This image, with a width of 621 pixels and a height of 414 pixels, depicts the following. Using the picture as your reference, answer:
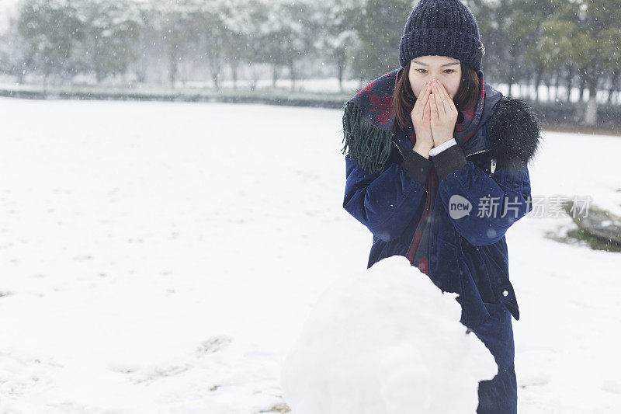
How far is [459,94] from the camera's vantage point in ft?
5.57

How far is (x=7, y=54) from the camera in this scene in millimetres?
37281

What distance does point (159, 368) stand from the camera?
3.54m

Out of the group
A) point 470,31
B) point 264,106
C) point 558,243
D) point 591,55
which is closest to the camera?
point 470,31

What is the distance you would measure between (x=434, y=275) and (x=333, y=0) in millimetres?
29672

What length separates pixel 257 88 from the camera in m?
36.0

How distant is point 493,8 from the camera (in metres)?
22.0

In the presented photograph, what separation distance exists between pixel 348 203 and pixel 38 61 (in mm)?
40011

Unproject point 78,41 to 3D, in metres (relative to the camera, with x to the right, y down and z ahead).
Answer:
(-14.36, -10.21, 33.78)

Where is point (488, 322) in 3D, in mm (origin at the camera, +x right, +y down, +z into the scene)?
(571, 371, 1754)

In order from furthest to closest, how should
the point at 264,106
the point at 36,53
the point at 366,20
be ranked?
the point at 36,53, the point at 264,106, the point at 366,20

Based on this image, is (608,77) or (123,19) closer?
(608,77)

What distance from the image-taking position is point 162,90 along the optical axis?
114 feet

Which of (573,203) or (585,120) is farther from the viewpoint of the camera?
(585,120)

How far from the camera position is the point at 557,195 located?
26.0 feet

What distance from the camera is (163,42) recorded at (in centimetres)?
3791

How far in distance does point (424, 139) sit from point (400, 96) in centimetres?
17

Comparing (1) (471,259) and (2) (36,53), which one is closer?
(1) (471,259)

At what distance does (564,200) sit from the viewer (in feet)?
22.9

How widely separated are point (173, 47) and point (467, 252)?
37532mm

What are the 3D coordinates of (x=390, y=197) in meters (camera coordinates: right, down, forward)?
(0.24, -0.03, 1.64)

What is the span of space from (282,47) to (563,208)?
27209 mm

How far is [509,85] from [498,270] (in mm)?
23753
